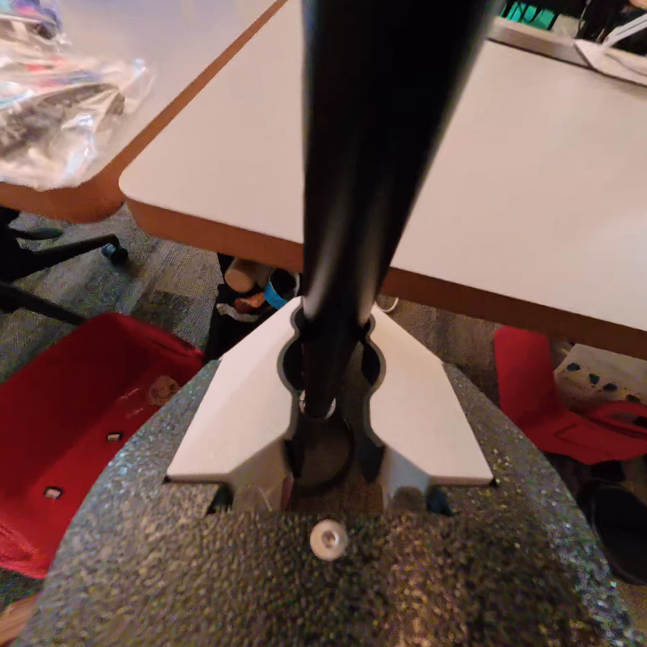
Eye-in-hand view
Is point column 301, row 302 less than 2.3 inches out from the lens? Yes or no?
no

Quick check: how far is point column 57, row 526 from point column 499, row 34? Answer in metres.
1.275 metres

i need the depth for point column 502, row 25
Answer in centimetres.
59.7 centimetres

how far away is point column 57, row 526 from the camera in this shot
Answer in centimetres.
61.1 centimetres

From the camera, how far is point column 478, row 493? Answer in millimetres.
59 millimetres

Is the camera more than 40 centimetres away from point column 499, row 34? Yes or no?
yes

